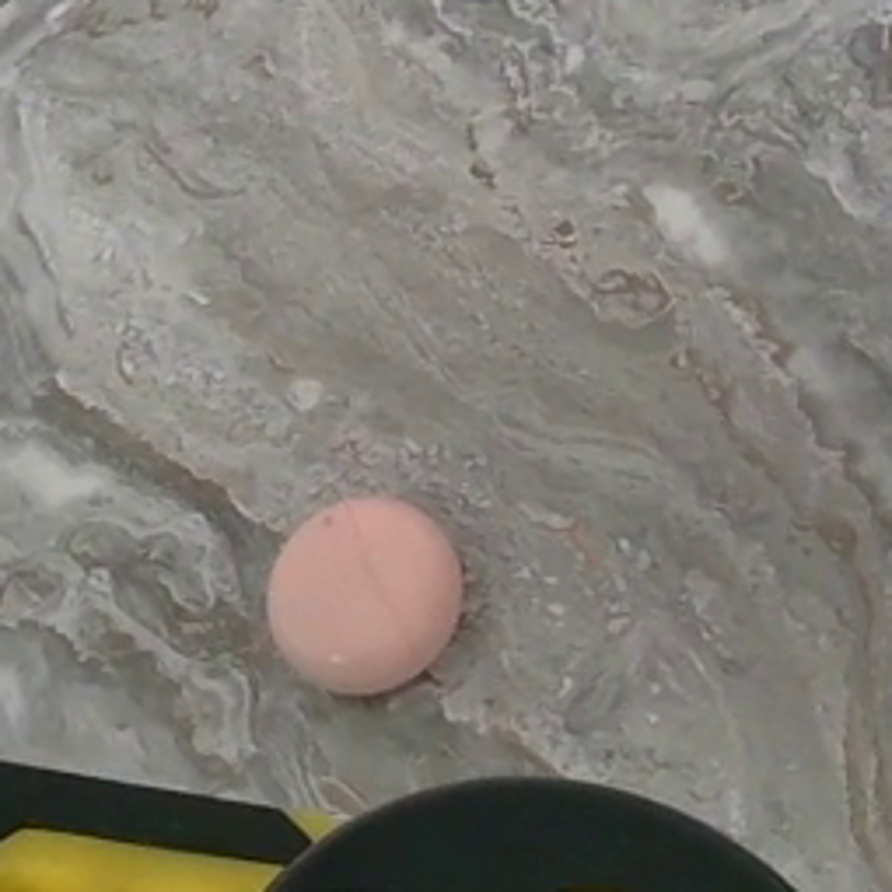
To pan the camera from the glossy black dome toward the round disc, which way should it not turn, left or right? right
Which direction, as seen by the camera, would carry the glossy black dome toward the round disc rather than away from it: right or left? left
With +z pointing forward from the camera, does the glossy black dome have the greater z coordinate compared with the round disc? no
